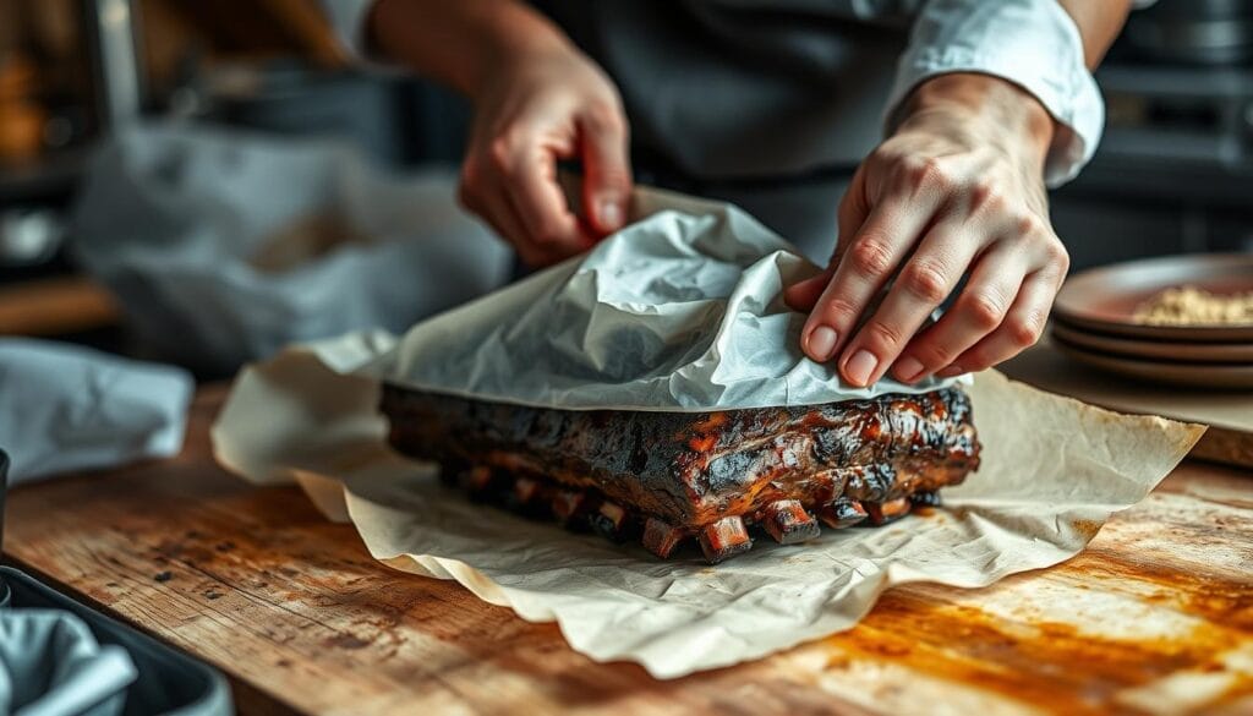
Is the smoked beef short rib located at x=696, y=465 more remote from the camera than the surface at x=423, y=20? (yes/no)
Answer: No
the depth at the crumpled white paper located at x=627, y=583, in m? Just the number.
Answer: 1.098
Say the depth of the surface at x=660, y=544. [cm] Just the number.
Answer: 112.9
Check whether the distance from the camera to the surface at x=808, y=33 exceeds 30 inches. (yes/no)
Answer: Yes
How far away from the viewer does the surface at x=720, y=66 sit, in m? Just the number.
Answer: 1.464
